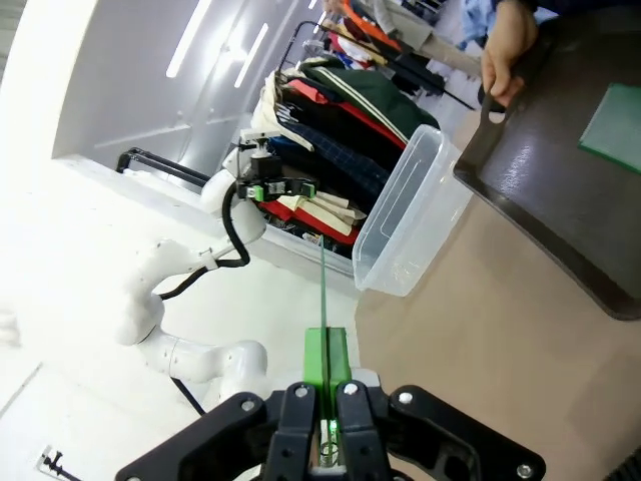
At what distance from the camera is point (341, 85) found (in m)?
1.578

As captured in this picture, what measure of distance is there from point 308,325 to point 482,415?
5.595 feet

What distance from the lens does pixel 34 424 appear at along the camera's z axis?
1980 mm

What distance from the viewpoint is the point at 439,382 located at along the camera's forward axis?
472 millimetres

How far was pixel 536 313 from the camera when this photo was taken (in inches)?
13.84

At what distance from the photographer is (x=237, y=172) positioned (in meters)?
0.712

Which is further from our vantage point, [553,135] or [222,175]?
[222,175]

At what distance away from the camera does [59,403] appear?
2229mm

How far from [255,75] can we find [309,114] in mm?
4564

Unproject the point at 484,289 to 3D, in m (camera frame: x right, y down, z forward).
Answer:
(0.228, 0.058, 0.469)

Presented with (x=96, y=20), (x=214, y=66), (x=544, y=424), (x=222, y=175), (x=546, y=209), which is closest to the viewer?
(x=544, y=424)

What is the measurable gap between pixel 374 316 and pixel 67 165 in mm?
1979

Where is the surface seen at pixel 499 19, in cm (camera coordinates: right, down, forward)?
(25.6, -32.8, 40.0)

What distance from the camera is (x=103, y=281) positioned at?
1959mm

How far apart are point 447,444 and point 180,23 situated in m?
3.233

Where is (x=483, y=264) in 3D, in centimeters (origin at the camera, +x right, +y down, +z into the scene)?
(23.9, 2.4, 49.8)

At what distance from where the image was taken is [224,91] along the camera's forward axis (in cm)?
449.3

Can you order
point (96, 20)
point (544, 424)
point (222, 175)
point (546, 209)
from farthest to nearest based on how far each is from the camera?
point (96, 20) > point (222, 175) > point (546, 209) > point (544, 424)

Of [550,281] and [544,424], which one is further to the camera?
[550,281]

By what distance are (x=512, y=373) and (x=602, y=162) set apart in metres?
0.242

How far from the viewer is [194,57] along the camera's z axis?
306.5 cm

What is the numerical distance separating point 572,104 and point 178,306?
2069 millimetres

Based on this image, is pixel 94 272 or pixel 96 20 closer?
pixel 96 20
